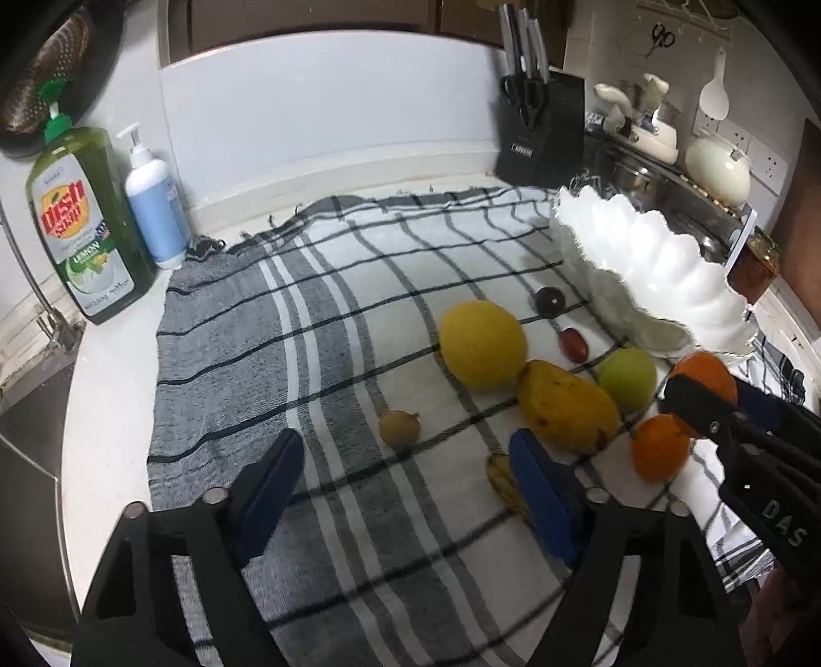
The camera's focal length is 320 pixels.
Which is smaller in the real world: the big yellow fruit near column 483, row 344 or the small brownish fruit near column 401, row 429?
the small brownish fruit
Taking the pump bottle as the fixed target, in which direction, right or left, must the banana travel within the frame?
left
With the pump bottle as the destination, does the knife block near column 544, row 134 travel closer to the camera or farther from the camera?
closer
Suppose the pump bottle doesn't move. Would the banana have to travel farther from the camera or closer to the camera to reach it?
farther
The mango is staying where it is; to get the knife block near column 544, row 134 there, must it go farther from the camera or closer to it?
closer
